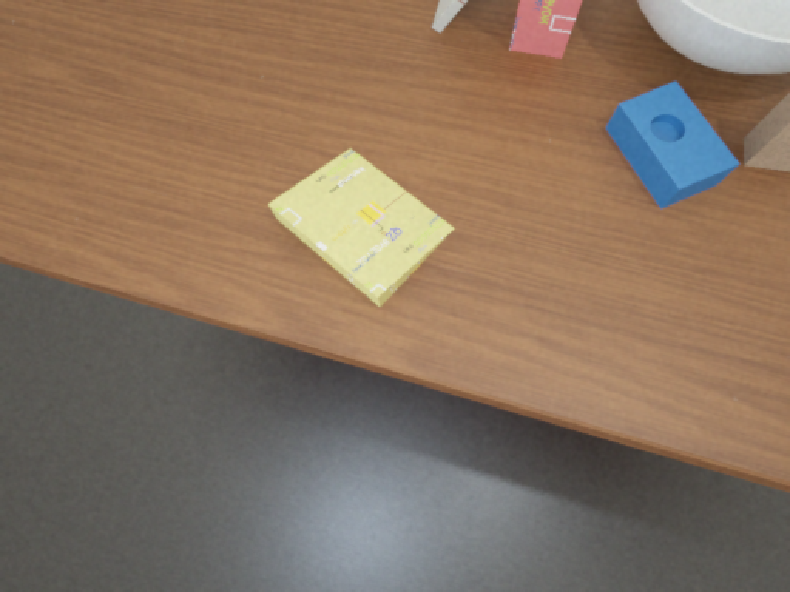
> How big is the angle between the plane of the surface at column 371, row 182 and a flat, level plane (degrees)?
15°
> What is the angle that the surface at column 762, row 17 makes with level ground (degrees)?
0°
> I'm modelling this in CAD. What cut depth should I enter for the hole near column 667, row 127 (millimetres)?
8 mm
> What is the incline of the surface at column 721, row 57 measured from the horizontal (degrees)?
62°
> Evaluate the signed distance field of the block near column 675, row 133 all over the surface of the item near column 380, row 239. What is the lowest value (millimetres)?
135 mm
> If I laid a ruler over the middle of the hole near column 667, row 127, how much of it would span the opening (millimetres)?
22 mm
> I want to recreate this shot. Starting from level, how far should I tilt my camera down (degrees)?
71°
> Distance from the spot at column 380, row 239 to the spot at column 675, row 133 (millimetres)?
214 mm
